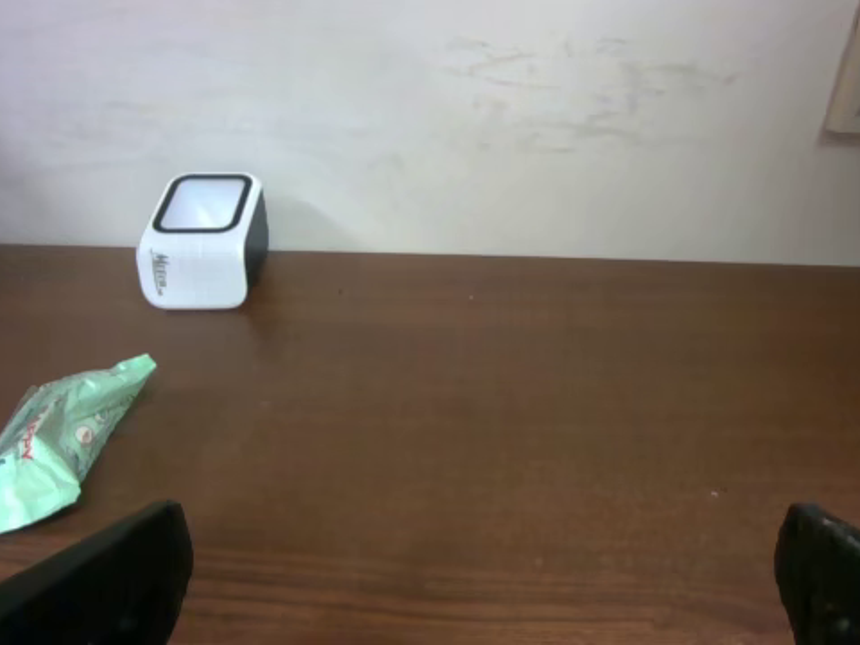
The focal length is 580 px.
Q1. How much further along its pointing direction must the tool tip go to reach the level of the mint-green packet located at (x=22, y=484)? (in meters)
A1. 0.156 m

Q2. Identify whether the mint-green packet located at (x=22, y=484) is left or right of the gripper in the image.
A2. left

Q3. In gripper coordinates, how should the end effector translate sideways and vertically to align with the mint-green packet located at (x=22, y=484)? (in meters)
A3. 0.230 m left, 0.125 m down

